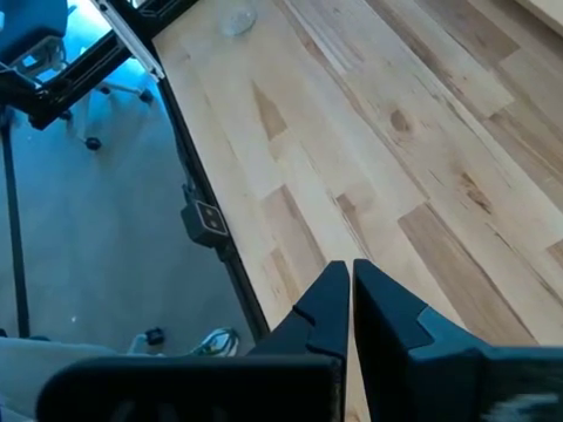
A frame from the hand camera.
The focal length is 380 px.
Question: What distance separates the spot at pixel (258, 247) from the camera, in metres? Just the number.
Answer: 0.470

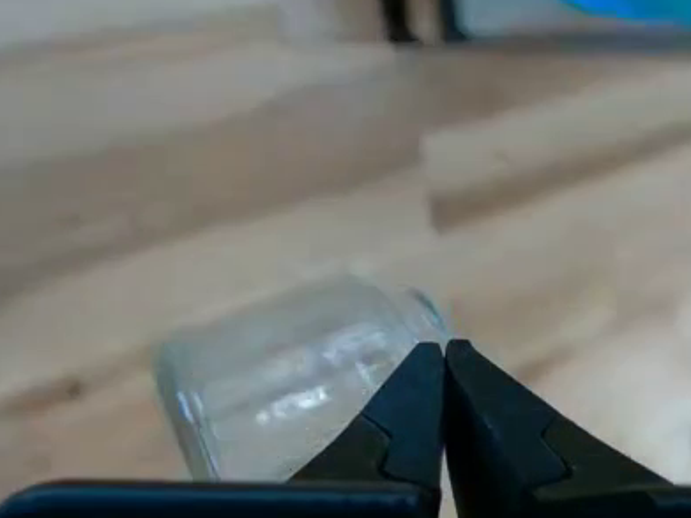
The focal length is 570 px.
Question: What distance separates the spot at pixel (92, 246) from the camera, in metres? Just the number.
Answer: 0.187

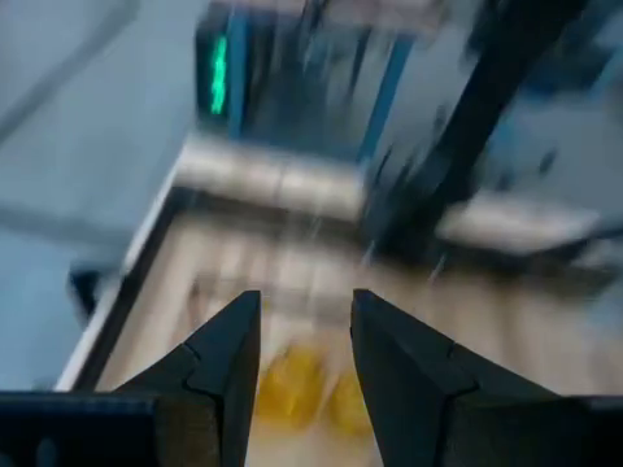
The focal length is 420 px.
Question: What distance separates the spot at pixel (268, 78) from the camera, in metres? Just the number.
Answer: 2.261

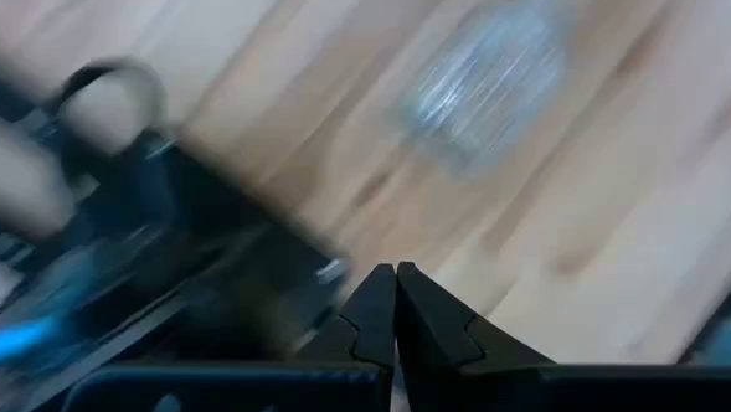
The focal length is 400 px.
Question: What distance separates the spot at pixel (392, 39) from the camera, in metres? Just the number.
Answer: 0.230

